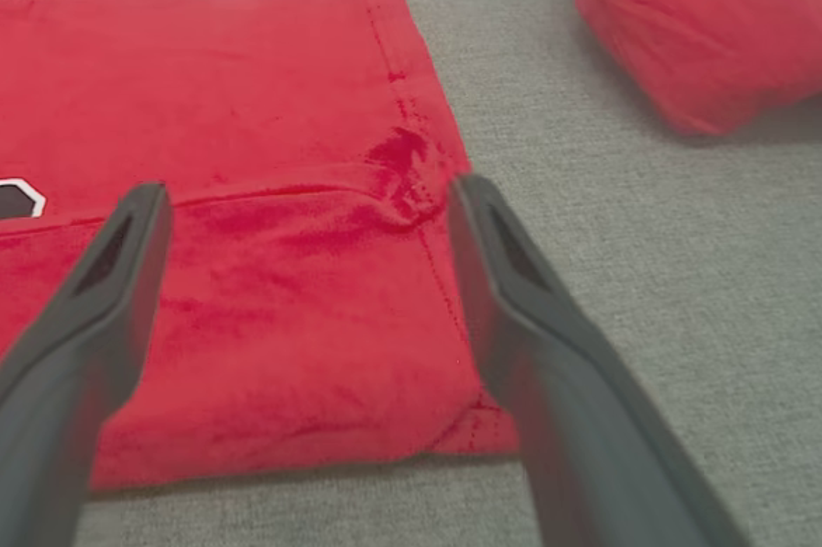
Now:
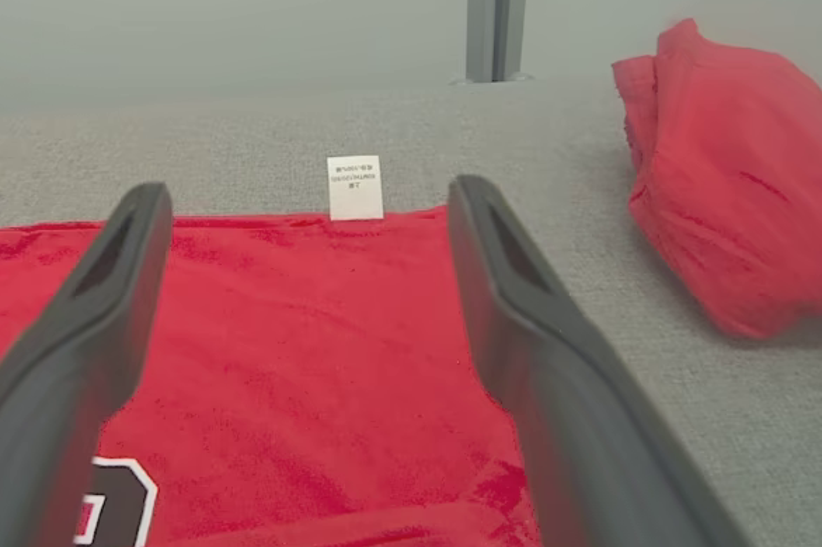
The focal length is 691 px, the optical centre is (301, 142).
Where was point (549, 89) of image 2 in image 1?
out of view
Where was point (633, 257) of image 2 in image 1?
[578, 58]
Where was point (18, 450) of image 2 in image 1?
on the gripper
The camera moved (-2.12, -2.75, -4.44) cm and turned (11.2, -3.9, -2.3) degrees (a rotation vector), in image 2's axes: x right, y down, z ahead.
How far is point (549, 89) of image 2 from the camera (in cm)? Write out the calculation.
Match in image 1: out of view, so can't triangulate
Depth by eye ≈ 49.1 cm
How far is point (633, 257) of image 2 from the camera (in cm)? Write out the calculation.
Match in image 1: (578, 58)
Lens distortion: small
Corrected for the turn = (578, 58) rotated by (-11.2, 3.9, 2.3) degrees = (634, 206)
Shift in y = 206 - 257 = -51 px
Pixels from centre = 206 - 142 = 64 px
Depth = (focal length * move down - pixels from centre * move ahead) / shift = (691 * (-2.75) - 64 * (-4.44)) / (-51) = (-1900.25 - (-284.16)) / (-51) = -1616.09 / (-51) = 31.7 cm
